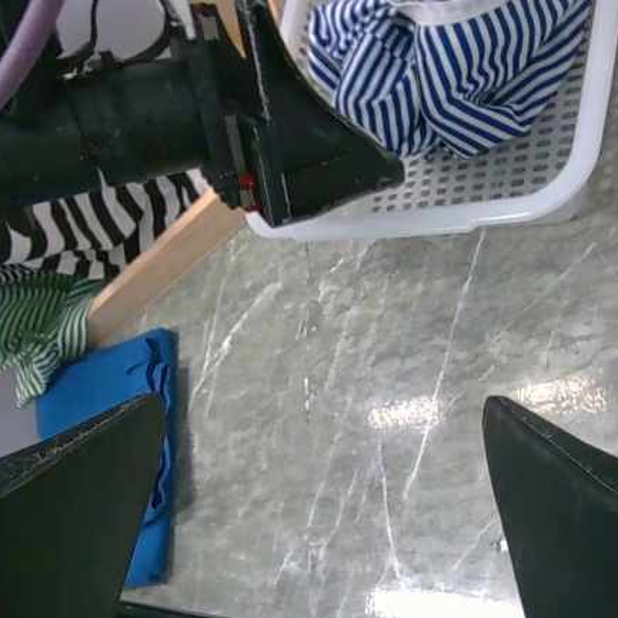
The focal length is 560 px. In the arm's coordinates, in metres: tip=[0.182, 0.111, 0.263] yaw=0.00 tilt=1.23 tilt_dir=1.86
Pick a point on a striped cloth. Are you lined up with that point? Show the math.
Striped cloth: pixel (454, 74)
Going straight down, the gripper lands at: (602, 451)
Error right in the picture ≈ -0.051 m
Error up in the picture ≈ 0.255 m
Picture right, in the arm's axes = (cos(yaw), sin(yaw)) = (cos(0.00), sin(0.00)) = (1.000, 0.000)
Picture up, in the arm's axes = (-sin(yaw), cos(yaw)) = (0.000, 1.000)
Move = error right · picture right + error up · picture up = -0.051 · (1.000, 0.000) + 0.255 · (0.000, 1.000) = (-0.051, 0.255) m
New position = tip + move = (0.182, 0.111) + (-0.051, 0.255) = (0.131, 0.366) m
Length of the move = √((-0.051)² + 0.255²) = 0.260 m
Lined up (within 0.02 m)? 0.260 ≥ 0.02, so no
